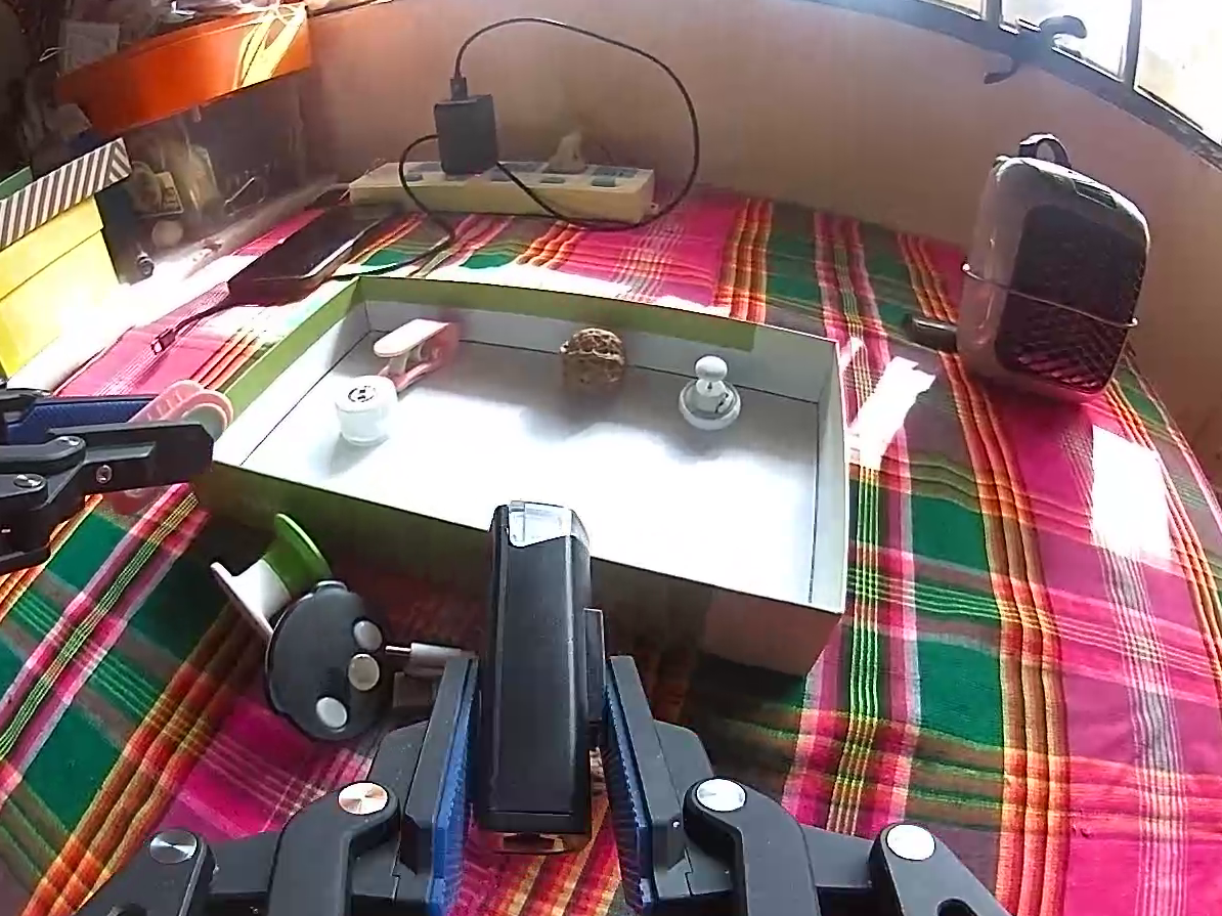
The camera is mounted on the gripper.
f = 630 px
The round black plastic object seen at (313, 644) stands 30 mm high.
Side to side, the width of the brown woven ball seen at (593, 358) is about 26 mm.
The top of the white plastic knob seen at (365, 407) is 21 mm above the table.
